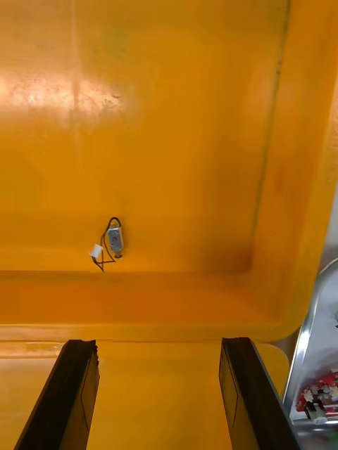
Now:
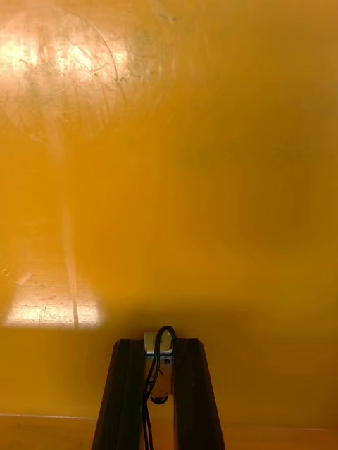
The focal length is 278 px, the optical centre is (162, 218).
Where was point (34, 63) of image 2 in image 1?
[72, 109]
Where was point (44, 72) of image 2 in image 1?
[75, 112]
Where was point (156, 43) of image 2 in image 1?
[112, 104]
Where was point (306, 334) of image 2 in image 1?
[179, 218]
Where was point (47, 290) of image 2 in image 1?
[69, 197]
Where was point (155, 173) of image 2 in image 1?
[113, 147]
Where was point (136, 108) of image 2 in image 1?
[106, 124]
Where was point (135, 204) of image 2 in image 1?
[106, 159]
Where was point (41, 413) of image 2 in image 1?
[60, 268]
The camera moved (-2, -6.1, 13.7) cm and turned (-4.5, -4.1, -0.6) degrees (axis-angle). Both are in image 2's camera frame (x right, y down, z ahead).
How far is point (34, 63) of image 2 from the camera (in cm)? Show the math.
In image 1: (72, 109)
Lens distortion: small
Corrected for the turn = (72, 109) rotated by (4.5, 4.1, 0.6) degrees = (92, 85)
Disparity in x = 92 − 34 = 58 px
Pixels from centre = 92 − 162 = -70 px
Depth = (focal length × move right − pixels from centre × move ahead) / disparity = (278 × (-2) − (-70) × 13.7) / 58 = (-556 − (-959)) / 58 = 403 / 58 = 6.9 cm
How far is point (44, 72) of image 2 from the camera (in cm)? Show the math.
In image 1: (75, 112)
Lens distortion: small
Corrected for the turn = (75, 112) rotated by (4.5, 4.1, 0.6) degrees = (95, 88)
Disparity in x = 95 − 44 = 51 px
Pixels from centre = 95 − 162 = -67 px
Depth = (focal length × move right − pixels from centre × move ahead) / disparity = (278 × (-2) − (-67) × 13.7) / 51 = (-556 − (-917.9)) / 51 = 361.9 / 51 = 7.1 cm
